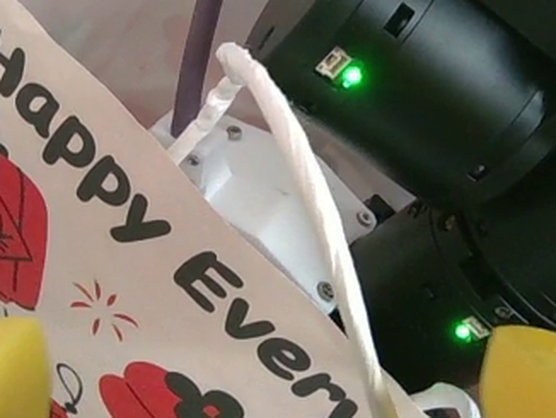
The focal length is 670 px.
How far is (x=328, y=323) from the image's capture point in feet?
0.508

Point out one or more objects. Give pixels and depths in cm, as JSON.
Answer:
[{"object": "paper bag", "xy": [62, 238], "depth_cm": 18.2}]

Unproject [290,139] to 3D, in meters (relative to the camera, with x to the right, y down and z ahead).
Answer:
(0.002, -0.013, 0.123)

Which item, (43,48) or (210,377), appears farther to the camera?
(210,377)

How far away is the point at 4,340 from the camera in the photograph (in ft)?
0.274

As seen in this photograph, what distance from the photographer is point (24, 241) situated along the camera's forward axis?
0.190 metres

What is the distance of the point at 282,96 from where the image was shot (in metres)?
0.128

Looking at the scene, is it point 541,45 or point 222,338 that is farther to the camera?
point 222,338

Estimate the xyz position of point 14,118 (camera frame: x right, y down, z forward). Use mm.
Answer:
(-67, -23, 167)

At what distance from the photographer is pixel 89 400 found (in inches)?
8.51

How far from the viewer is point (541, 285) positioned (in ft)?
0.532

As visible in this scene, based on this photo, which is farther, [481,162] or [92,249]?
[92,249]

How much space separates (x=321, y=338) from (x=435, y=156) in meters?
0.050

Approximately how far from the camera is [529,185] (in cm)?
16.0

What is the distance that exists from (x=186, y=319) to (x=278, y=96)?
7.4cm

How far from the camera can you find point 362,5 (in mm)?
124

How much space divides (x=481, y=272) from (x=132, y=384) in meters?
0.105

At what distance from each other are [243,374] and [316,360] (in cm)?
2.4
